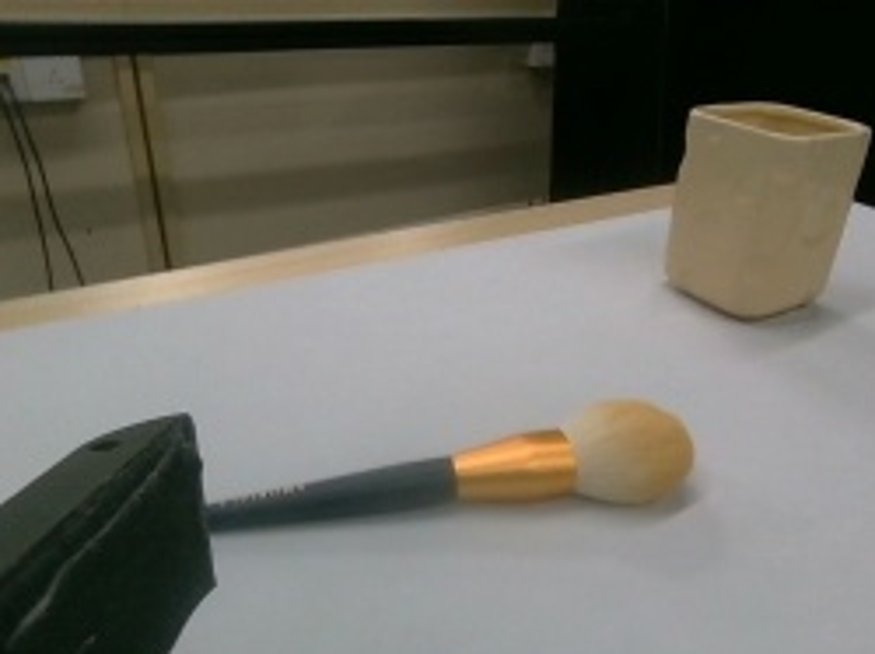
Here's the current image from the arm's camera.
[request] How wide does the cup at pixel [771, 159] measure (centimetres)?
[reply] 9.6
[request] Is the breadth of the copper ferrule at pixel [519, 470] smaller than 5.7 centimeters?
[reply] Yep
[request] Which of the brush at pixel [614, 456] or the cup at pixel [771, 159] is the shorter distance from the camera?
[reply] brush
[request] Length of the copper ferrule at pixel [519, 470] (centimetres)?
[reply] 4.6
[request] Now find how far the brush at pixel [614, 456] is from the copper ferrule at pixel [519, 470]. (in centimetres)
[reply] 3.6
